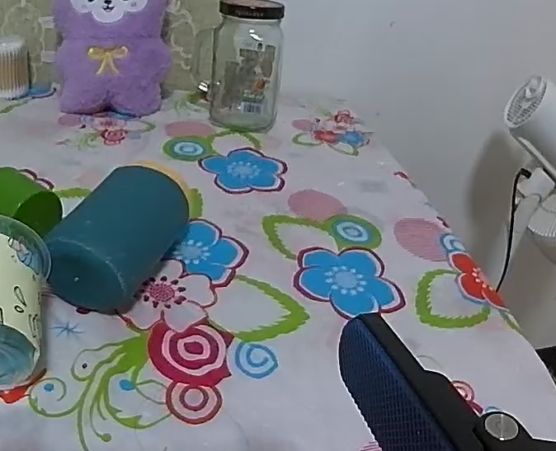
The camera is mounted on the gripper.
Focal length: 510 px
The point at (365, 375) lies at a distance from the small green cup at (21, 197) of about 10.9 inches.
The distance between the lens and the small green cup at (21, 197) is 12.0 inches.
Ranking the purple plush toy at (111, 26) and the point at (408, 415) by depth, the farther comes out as the purple plush toy at (111, 26).
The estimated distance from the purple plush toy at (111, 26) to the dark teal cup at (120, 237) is 13.2 inches.
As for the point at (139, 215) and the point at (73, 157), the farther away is the point at (73, 157).
